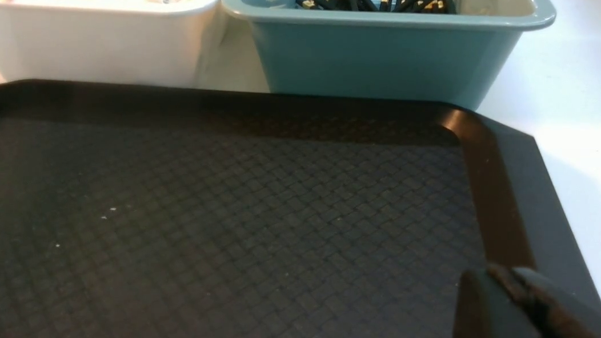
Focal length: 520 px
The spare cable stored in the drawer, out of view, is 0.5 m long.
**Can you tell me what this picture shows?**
A black textured tray lies on a white surface, with a white container and a blue-green bin holding dark items behind it.

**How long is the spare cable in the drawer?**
The spare cable in the drawer is 0.5 m long.

**How far from the spot at pixel (220,282) is the tray seen at (217,231)? Reply in plain English.**
From the tray seen at (217,231) to the spot at pixel (220,282) it is 39mm.

**Measure how much further back the spot at pixel (288,95) is relative to the spot at pixel (220,282). Reply in plain English.**
The spot at pixel (288,95) is more remote from the camera than the spot at pixel (220,282) by 136mm.

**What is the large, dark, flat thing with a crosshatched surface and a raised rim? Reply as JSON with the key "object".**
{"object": "tray"}

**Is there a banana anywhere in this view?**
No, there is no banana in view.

